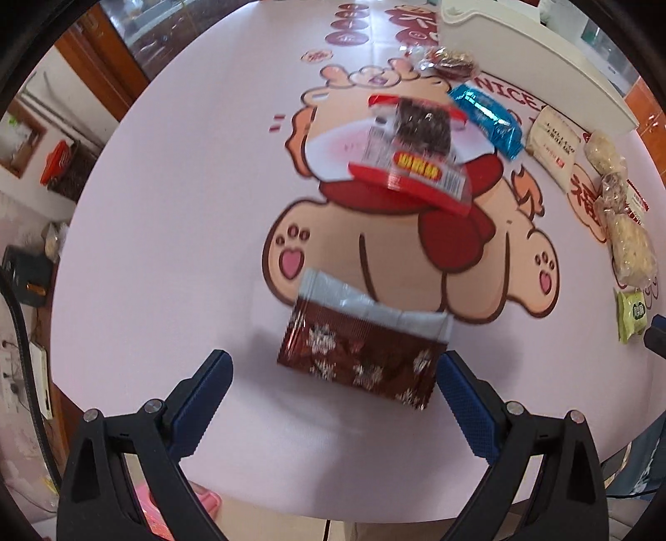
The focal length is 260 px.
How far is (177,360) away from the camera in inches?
5.38

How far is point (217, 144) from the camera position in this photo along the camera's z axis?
173mm

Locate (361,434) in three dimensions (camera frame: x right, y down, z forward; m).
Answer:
(0.016, 0.083, 0.121)

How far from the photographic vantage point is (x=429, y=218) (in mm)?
146

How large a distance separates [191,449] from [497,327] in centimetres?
16.3

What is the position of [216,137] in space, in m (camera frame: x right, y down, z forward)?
(-0.097, -0.122, 0.175)

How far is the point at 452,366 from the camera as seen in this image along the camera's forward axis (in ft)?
0.307

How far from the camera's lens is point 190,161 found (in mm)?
172

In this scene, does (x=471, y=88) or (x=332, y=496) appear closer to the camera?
(x=332, y=496)

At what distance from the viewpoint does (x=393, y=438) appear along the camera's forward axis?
0.392 ft

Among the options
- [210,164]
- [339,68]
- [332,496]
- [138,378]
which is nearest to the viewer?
[332,496]

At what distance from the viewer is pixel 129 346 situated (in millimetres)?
141

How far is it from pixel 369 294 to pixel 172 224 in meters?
0.147

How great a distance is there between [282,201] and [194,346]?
106 millimetres

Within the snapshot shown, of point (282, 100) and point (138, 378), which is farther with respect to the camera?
point (282, 100)

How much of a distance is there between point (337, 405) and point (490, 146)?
22.0 centimetres

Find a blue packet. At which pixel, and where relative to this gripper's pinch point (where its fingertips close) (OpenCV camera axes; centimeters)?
(487, 118), offset (12.3, -16.4, 1.2)

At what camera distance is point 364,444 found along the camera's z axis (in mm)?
120
